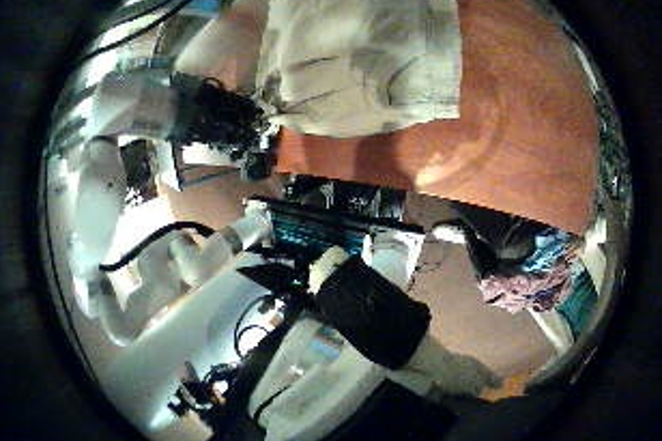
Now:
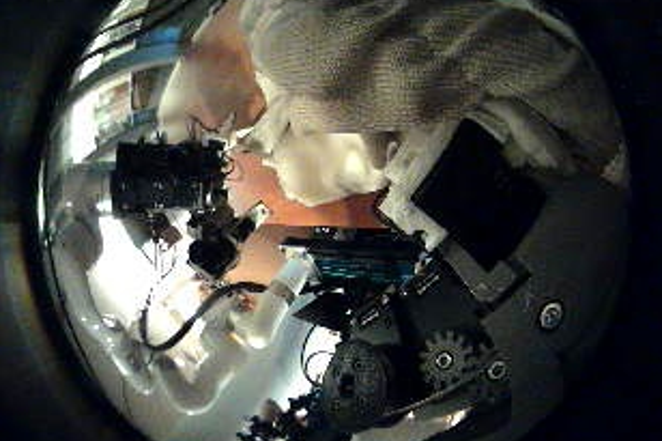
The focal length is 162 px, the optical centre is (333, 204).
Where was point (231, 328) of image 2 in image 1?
[171, 258]
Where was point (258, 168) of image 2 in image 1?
hidden
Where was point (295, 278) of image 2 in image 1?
[248, 230]
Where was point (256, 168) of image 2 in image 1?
hidden
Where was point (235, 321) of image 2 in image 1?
[177, 252]
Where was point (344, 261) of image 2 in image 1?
[299, 224]
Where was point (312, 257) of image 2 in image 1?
[271, 215]
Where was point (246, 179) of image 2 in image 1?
hidden
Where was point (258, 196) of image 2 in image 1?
hidden
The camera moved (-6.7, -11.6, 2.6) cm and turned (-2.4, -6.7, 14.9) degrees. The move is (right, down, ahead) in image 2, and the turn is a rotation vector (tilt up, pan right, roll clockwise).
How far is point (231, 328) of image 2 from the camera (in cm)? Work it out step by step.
Same point in image 1: (171, 258)
Lens distortion: too large to triangulate
Estimated depth ~ 35.2 cm
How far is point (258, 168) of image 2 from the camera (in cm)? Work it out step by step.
Same point in image 1: hidden, so can't triangulate
Estimated depth ~ 34.9 cm
